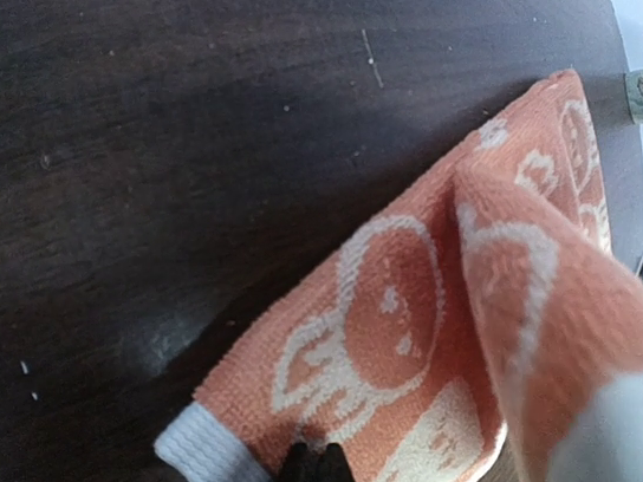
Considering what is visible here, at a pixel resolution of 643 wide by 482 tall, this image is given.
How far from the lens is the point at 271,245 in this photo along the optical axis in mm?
89

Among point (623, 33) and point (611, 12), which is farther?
point (623, 33)

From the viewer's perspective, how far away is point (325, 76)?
9.7 cm

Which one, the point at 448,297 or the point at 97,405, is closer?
the point at 97,405

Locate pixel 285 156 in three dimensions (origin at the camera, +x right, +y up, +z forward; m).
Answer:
(-0.008, 0.020, 0.090)

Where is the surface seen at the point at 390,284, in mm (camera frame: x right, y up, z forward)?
(17, -11, 98)

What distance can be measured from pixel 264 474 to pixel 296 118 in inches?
3.28

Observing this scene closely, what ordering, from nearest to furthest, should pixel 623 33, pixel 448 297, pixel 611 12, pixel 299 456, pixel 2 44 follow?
pixel 2 44 → pixel 299 456 → pixel 448 297 → pixel 611 12 → pixel 623 33

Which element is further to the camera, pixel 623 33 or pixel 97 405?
pixel 623 33

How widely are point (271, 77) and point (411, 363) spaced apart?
0.08 meters

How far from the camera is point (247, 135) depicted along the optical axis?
84mm

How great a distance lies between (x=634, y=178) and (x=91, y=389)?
0.56 meters

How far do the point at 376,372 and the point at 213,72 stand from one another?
82mm

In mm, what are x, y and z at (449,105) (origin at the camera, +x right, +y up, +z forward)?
(45, 48, 130)

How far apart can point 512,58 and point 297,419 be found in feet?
0.60

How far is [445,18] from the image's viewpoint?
13.1 centimetres

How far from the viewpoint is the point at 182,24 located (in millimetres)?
74

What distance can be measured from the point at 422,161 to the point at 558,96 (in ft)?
0.34

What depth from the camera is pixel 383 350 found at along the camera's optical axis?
9.8 centimetres

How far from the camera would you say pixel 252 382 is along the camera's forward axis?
0.256 ft

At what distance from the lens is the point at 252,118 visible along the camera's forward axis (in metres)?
0.09

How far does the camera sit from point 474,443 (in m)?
0.12

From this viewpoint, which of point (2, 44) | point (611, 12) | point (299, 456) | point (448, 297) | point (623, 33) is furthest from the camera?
point (623, 33)
